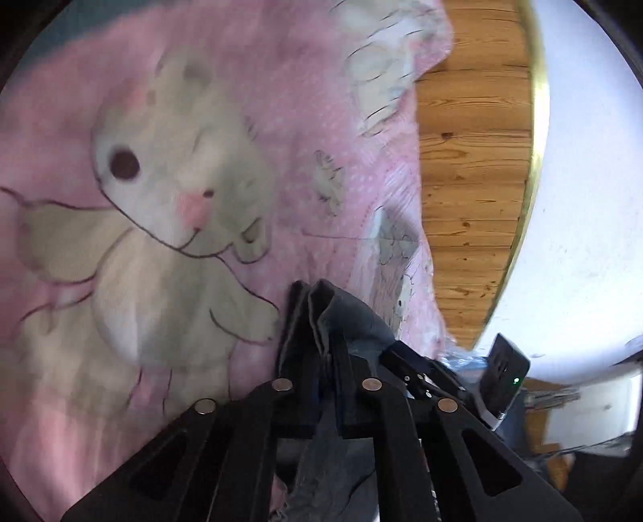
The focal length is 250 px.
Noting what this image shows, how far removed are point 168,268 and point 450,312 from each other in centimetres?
92.6

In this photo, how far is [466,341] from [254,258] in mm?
1248

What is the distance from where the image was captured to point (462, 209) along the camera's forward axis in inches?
15.35

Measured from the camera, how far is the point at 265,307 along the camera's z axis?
0.333 ft

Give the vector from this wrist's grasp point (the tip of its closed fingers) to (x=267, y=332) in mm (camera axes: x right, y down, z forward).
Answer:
(-23, -8, -29)

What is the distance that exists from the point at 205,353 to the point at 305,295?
57 millimetres

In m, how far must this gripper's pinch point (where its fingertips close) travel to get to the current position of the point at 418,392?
0.119

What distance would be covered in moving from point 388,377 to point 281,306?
0.132 metres

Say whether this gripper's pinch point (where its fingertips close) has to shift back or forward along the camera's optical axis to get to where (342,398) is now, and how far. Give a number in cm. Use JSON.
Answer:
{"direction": "back", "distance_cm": 5.5}

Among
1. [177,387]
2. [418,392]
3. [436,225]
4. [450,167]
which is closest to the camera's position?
[177,387]

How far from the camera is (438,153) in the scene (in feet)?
1.001

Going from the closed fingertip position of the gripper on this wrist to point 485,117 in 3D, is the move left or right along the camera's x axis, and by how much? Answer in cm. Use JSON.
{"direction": "right", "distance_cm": 21.5}

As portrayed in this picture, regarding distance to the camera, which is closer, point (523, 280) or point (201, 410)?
point (201, 410)

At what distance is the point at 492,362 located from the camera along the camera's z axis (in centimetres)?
15.2

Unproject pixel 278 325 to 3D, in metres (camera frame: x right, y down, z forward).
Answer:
(-0.019, 0.025, 0.108)

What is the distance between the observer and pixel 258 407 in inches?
2.64

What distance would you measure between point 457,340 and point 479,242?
31.33 inches

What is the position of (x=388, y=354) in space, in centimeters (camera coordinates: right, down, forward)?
(5.5, 6.9, 18.6)

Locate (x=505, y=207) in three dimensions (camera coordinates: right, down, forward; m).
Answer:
(0.331, -0.110, 0.343)

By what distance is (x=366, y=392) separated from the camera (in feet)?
0.243

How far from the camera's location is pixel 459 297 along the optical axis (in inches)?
27.46

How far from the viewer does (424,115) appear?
0.848 ft

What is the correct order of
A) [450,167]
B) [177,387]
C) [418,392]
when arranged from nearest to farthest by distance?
1. [177,387]
2. [418,392]
3. [450,167]

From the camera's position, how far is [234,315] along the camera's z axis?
0.087 meters

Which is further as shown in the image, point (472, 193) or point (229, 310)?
point (472, 193)

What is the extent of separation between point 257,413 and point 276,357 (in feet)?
0.139

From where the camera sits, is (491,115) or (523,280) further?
(523,280)
